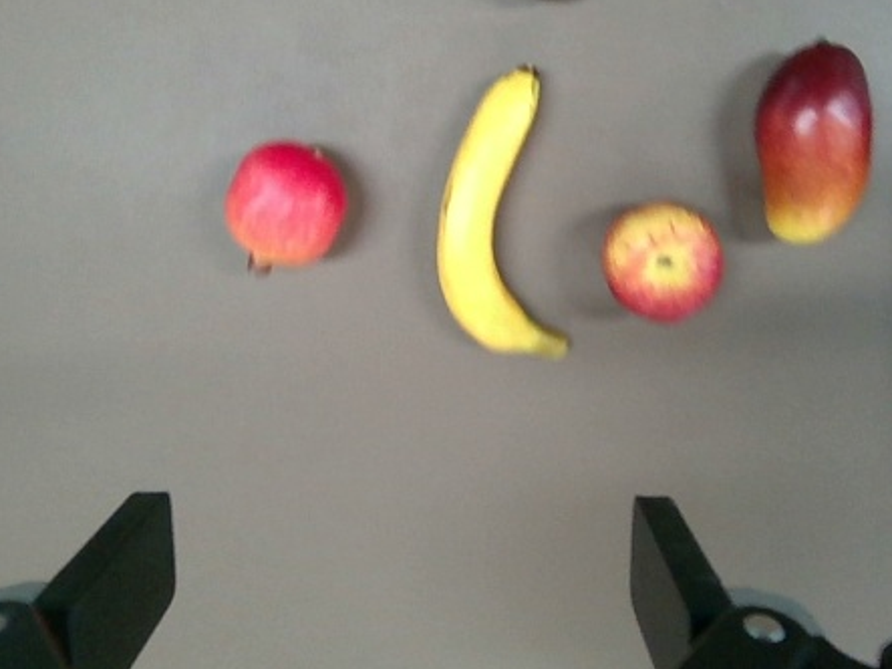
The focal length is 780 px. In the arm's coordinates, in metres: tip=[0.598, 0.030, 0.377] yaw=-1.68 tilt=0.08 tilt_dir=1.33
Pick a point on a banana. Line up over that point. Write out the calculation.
Banana: at (488, 313)
Where the gripper would land: (478, 297)
Offset right in the image: about 0.005 m
Offset up in the image: about -0.011 m
Image right, in the arm's axes = (cos(yaw), sin(yaw)) = (cos(-1.68), sin(-1.68)) = (-0.109, -0.994)
Image up, in the arm's axes = (-sin(yaw), cos(yaw)) = (0.994, -0.109)
Move = offset right * image right + offset up * image up = 0.005 * (-0.109, -0.994) + (-0.011) * (0.994, -0.109) = (-0.011, -0.004) m
New position = tip + move = (0.598, 0.030) + (-0.011, -0.004) = (0.587, 0.026) m
Length of the move = sqrt((-0.011)^2 + (-0.004)^2) = 0.012 m
Lined up to begin with (within 0.02 m)? 0.012 < 0.02, so yes
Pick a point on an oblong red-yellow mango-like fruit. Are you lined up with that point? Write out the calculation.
Oblong red-yellow mango-like fruit: at (814, 121)
Where the gripper would land: (478, 297)
Offset right in the image: about 0.200 m
Offset up in the image: about 0.105 m
Image right, in the arm's axes = (cos(yaw), sin(yaw)) = (cos(-1.68), sin(-1.68)) = (-0.109, -0.994)
Image up, in the arm's axes = (-sin(yaw), cos(yaw)) = (0.994, -0.109)
Move = offset right * image right + offset up * image up = 0.200 * (-0.109, -0.994) + 0.105 * (0.994, -0.109) = (0.083, -0.210) m
New position = tip + move = (0.598, 0.030) + (0.083, -0.210) = (0.681, -0.180) m
Length of the move = sqrt(0.083^2 + (-0.210)^2) = 0.226 m
Lined up (within 0.02 m)? 0.226 >= 0.02, so no
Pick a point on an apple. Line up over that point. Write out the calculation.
Apple: at (661, 248)
Where the gripper would land: (478, 297)
Offset right in the image: about 0.110 m
Offset up in the image: about 0.032 m
Image right, in the arm's axes = (cos(yaw), sin(yaw)) = (cos(-1.68), sin(-1.68)) = (-0.109, -0.994)
Image up, in the arm's axes = (-sin(yaw), cos(yaw)) = (0.994, -0.109)
Move = offset right * image right + offset up * image up = 0.110 * (-0.109, -0.994) + 0.032 * (0.994, -0.109) = (0.020, -0.113) m
New position = tip + move = (0.598, 0.030) + (0.020, -0.113) = (0.618, -0.083) m
Length of the move = sqrt(0.020^2 + (-0.113)^2) = 0.115 m
Lined up to begin with (within 0.02 m)? 0.115 >= 0.02, so no
